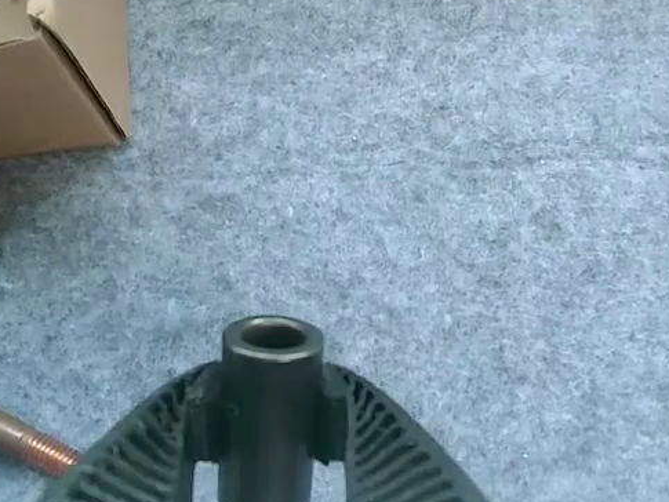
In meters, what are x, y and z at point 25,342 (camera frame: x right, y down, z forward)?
(-0.101, 0.030, 0.204)

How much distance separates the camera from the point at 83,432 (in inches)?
7.64

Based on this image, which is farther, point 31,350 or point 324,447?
point 31,350

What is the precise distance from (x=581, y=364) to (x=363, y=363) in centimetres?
6.8

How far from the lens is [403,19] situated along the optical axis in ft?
0.765

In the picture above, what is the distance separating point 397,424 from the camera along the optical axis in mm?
106

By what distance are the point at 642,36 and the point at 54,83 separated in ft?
0.654

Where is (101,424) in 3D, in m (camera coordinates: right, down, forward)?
(-0.073, 0.054, 0.195)

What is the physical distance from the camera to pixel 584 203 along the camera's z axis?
20.9 cm

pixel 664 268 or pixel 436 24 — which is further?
pixel 436 24

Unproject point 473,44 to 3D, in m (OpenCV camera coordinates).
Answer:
(0.051, -0.075, 0.229)

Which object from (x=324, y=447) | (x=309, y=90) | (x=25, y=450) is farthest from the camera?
(x=309, y=90)

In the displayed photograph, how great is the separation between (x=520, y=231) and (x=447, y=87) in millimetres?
59

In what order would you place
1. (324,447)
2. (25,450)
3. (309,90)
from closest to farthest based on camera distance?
1. (324,447)
2. (25,450)
3. (309,90)

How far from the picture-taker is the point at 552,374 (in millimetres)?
192

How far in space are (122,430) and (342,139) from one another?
5.61 inches

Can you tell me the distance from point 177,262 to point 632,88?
0.170 m

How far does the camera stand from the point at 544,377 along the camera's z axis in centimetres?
19.2

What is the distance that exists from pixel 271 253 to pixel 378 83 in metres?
0.074

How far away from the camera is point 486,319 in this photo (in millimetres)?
198

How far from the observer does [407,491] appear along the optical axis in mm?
91

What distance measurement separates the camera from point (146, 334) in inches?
7.98

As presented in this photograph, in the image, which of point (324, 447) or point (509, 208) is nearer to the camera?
point (324, 447)
